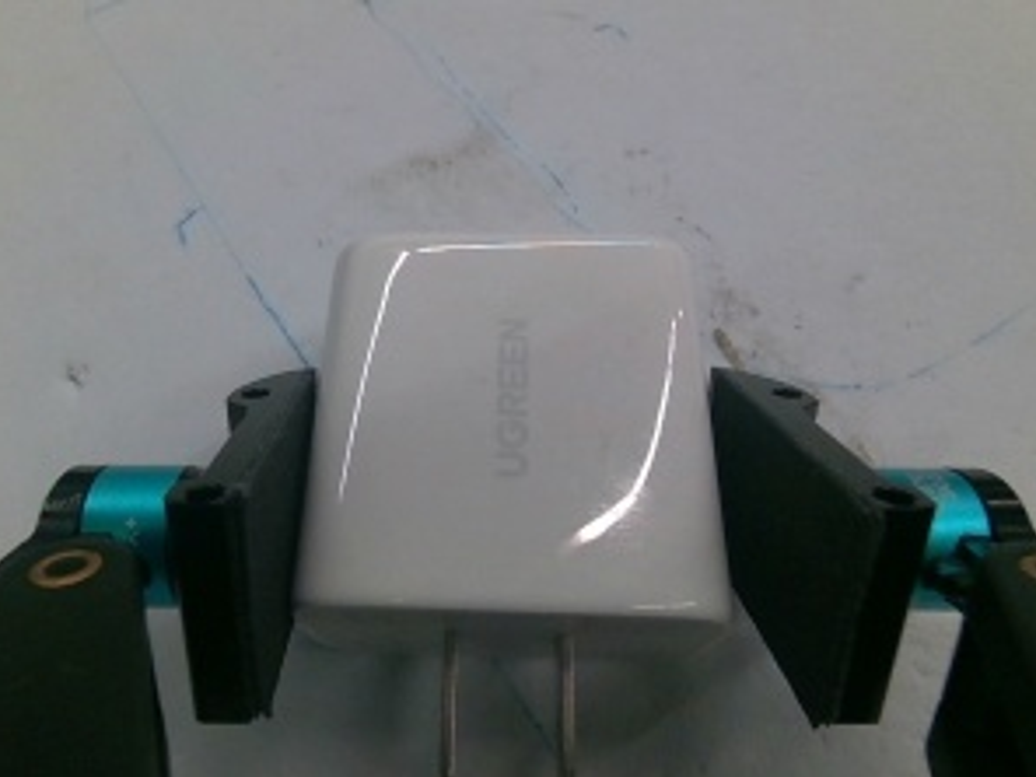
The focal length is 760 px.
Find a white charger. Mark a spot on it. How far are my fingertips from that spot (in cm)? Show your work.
Where the fingertips would meet: pixel (509, 470), depth ~ 11.4 cm
White charger: pixel (512, 523), depth ~ 8.0 cm
Forward = object depth - fingertip depth = 8.0 - 11.4 = -3.4 cm
Right of the fingertips ~ -0.2 cm
Down from the fingertips ~ 0.3 cm
Straight-line distance = sqrt(forward**2 + right**2 + down**2) = sqrt((-3.4)**2 + (-0.2)**2 + 0.3**2) = 3.4 cm
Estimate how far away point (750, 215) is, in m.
0.13
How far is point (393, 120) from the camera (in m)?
0.15
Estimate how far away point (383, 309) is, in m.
0.09
